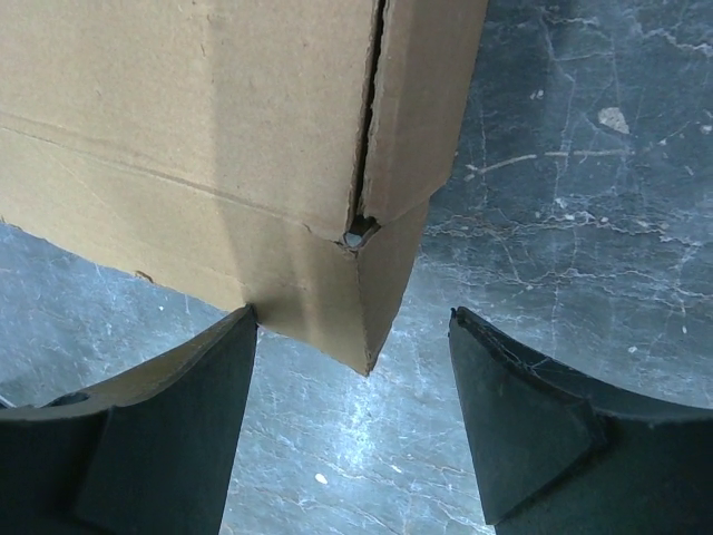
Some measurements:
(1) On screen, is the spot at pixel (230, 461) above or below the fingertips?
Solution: The spot at pixel (230, 461) appears below the fingertips in the photo.
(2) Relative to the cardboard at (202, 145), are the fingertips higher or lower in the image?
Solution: The fingertips are lower in the image.
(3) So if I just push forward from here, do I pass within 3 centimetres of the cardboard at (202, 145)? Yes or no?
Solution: no
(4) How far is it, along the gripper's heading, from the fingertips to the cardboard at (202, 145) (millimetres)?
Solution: About 14 millimetres, forward only.
